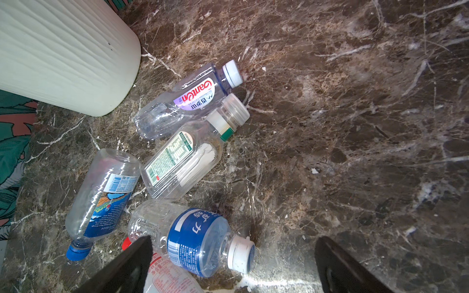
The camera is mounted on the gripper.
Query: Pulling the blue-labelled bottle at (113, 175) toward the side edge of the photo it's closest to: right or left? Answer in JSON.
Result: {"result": "left"}
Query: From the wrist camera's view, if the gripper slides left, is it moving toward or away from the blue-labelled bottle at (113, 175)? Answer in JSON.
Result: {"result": "toward"}
